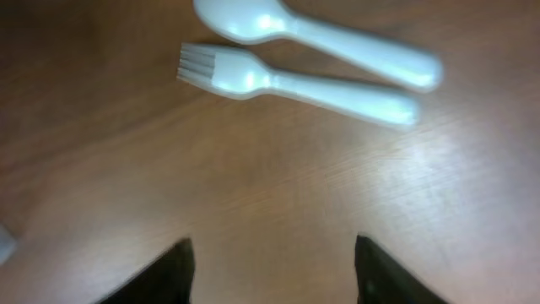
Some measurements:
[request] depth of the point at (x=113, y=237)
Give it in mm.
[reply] 215 millimeters
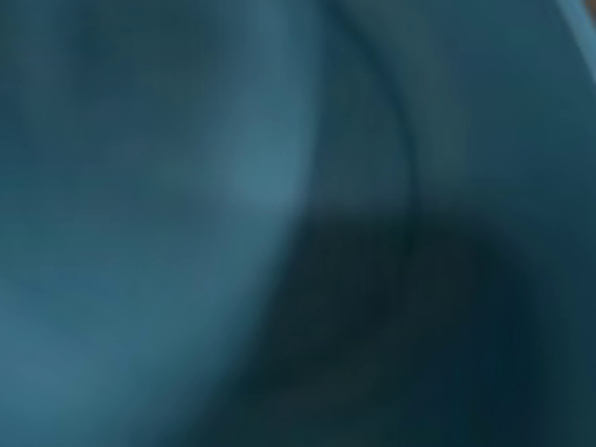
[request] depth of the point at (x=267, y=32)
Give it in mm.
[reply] 158 millimeters
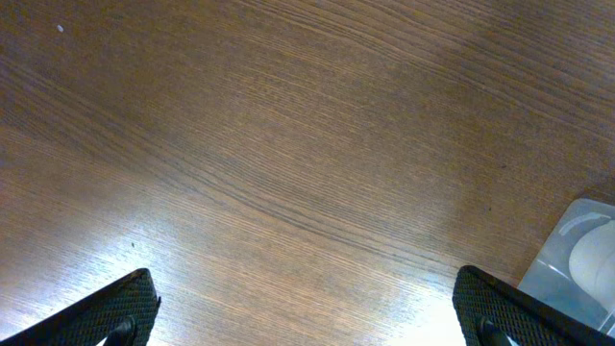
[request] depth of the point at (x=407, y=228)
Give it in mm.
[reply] 276 millimeters
